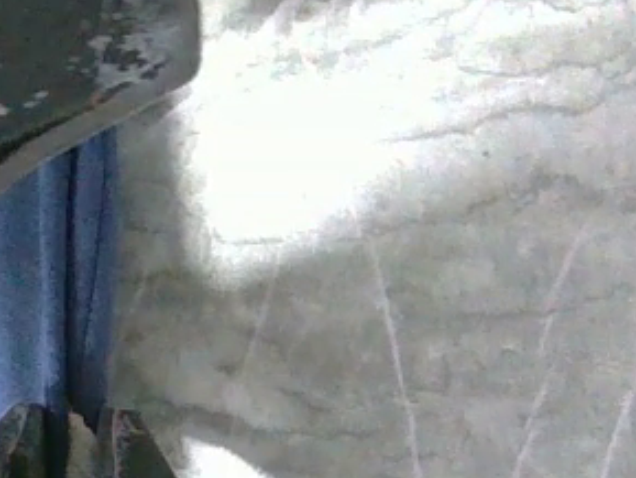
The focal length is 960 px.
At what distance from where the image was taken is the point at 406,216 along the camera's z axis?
0.430ft

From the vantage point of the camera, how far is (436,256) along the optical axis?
5.12 inches

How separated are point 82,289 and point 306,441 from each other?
0.04 metres

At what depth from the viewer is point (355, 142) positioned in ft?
0.43

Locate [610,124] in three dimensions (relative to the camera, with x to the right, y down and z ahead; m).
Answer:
(0.032, -0.013, 0.118)

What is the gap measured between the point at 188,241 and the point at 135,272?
12 millimetres

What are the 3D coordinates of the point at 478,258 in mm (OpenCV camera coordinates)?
(19, 3, 127)

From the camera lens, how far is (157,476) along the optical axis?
0.355ft

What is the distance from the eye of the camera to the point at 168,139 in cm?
14.6

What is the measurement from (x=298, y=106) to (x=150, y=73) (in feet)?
0.08

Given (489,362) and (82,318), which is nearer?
(489,362)

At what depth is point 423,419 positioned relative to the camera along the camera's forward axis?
0.441 feet

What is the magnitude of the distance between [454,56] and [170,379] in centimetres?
6.7

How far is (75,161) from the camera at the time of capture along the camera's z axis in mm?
146

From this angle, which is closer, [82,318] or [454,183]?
[454,183]

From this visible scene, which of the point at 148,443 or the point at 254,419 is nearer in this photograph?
the point at 148,443

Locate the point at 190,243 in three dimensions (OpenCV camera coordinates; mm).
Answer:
(-20, 1, 147)

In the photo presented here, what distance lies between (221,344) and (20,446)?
3.8 cm

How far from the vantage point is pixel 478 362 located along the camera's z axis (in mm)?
130

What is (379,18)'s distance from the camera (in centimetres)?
12.8

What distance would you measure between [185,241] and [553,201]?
5.4cm
